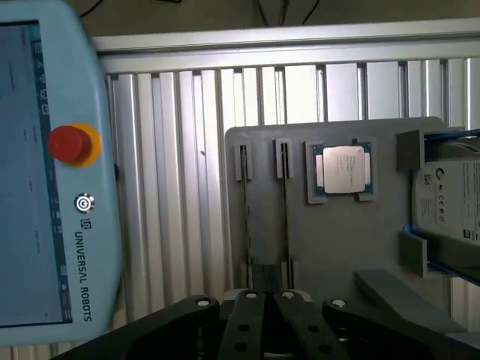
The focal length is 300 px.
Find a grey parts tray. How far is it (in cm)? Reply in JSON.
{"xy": [334, 238], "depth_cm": 28.2}
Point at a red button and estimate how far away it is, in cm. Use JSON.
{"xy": [69, 142], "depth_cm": 22.8}
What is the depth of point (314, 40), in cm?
28.3
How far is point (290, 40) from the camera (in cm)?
28.2
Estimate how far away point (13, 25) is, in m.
0.245
